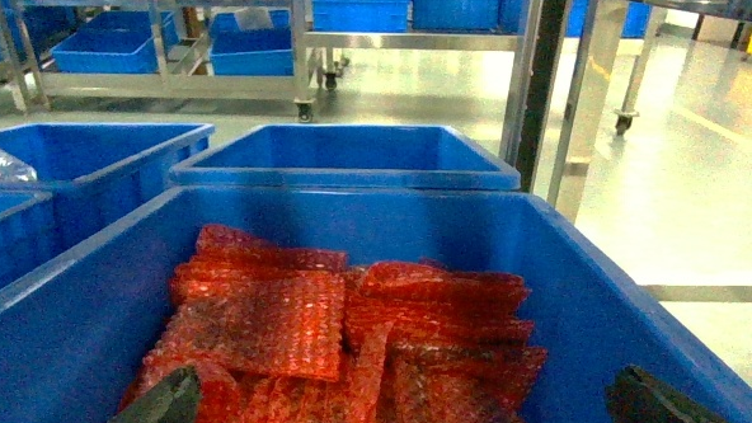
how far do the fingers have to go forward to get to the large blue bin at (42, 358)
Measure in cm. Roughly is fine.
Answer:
Around 14 centimetres forward.
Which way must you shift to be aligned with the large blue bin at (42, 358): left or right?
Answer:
Pretty sure it's left.
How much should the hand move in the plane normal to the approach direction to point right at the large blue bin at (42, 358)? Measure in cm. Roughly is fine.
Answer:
You'd move 19 centimetres left and 12 centimetres down.
